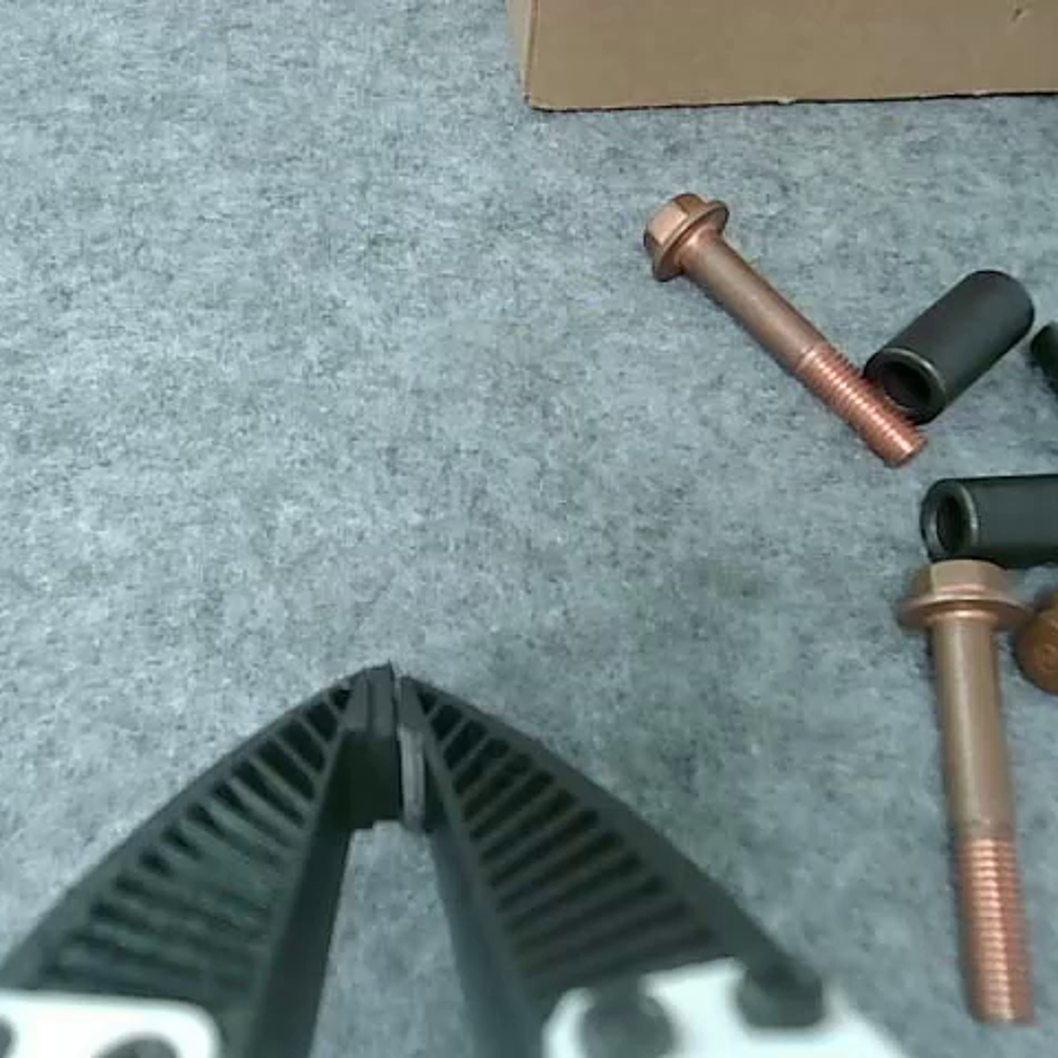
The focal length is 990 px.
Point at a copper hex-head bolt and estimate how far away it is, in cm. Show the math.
Pixel: (962, 600)
Edges: (961, 560), (968, 992)
Span in the image = √((968 - 961)² + (992 - 560)²) = 432 px
True span ≈ 7.0 cm
Distance = focal length · true span / span in the image = 990 · 7.0 / 432 = 16.0 cm
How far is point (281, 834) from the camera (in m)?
0.099
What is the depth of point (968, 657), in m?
0.172
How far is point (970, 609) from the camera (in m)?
0.175
